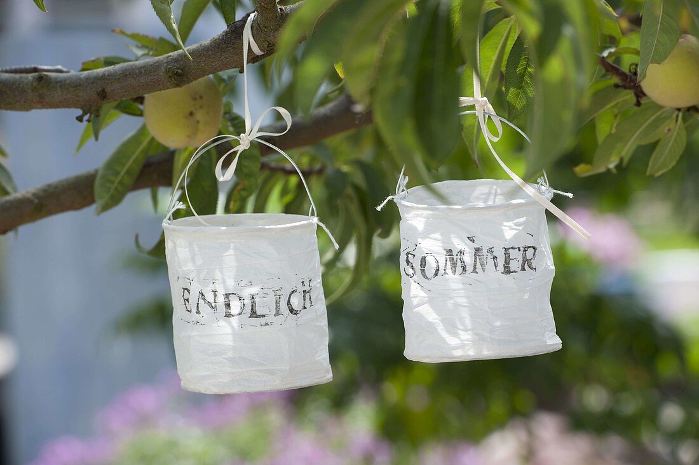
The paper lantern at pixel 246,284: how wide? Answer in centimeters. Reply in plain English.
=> The paper lantern at pixel 246,284 has a width of 10.2 cm.
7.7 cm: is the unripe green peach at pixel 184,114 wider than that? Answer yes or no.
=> no
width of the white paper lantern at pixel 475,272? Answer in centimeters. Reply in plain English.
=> The white paper lantern at pixel 475,272 measures 10.4 cm across.
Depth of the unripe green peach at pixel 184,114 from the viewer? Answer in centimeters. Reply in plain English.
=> The depth of the unripe green peach at pixel 184,114 is 89.7 cm.
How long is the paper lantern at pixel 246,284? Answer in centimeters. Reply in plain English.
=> Based on the photo, the length of the paper lantern at pixel 246,284 is estimated at 25.8 cm.
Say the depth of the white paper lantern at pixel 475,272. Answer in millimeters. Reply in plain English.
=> The distance from the camera to the white paper lantern at pixel 475,272 is 792 mm.
